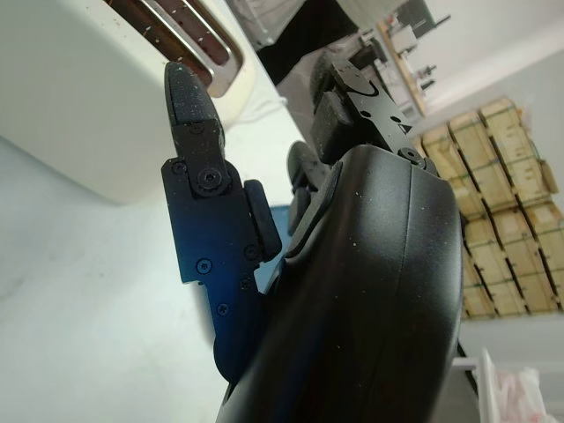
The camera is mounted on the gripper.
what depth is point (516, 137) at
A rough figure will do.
about 257 cm

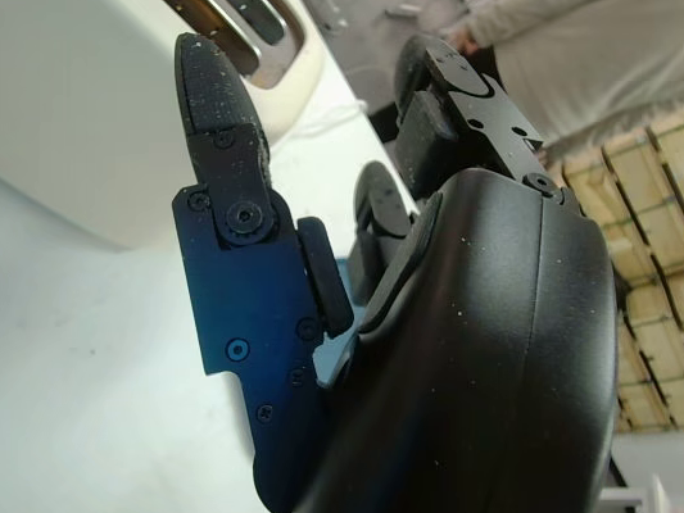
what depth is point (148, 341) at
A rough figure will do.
about 26 cm

